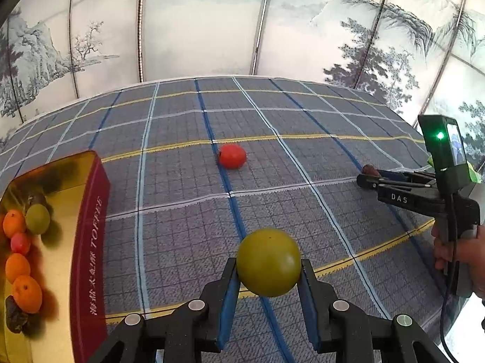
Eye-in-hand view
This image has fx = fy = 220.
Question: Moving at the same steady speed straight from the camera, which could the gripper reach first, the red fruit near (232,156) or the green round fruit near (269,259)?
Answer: the green round fruit

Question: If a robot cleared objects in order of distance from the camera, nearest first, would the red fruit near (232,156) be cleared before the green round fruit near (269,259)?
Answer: no

